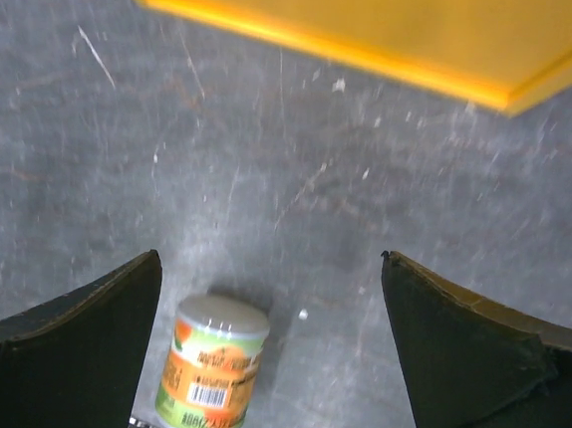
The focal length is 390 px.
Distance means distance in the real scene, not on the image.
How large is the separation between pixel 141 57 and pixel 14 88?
135 millimetres

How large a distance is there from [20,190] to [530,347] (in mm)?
433

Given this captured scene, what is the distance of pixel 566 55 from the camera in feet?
0.787

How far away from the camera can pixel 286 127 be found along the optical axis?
34.7 cm

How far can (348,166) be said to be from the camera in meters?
0.340

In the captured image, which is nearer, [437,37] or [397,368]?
[437,37]

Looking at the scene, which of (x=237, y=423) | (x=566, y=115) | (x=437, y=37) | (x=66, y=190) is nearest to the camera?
(x=437, y=37)

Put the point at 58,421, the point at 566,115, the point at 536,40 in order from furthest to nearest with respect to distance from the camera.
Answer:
1. the point at 566,115
2. the point at 536,40
3. the point at 58,421

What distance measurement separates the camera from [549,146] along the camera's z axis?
0.324m

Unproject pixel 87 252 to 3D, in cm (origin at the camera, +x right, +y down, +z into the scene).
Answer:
(-19.0, 3.7, 36.4)

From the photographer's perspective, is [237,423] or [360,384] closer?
[237,423]

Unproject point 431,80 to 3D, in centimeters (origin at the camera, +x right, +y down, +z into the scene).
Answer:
(11.9, -10.9, 32.1)

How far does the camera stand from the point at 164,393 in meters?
0.287

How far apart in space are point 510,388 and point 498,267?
0.290m

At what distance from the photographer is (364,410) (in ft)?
1.100

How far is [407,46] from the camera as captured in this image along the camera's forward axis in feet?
0.968

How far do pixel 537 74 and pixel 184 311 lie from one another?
30.1 centimetres

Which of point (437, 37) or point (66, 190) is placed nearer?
point (437, 37)

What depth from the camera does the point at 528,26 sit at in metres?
0.226

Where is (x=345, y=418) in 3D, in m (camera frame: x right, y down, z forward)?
(0.052, 0.179, 0.337)

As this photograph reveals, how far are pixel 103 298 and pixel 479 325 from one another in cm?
9.0

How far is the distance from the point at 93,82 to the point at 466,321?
1.277 ft

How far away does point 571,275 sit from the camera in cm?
32.0
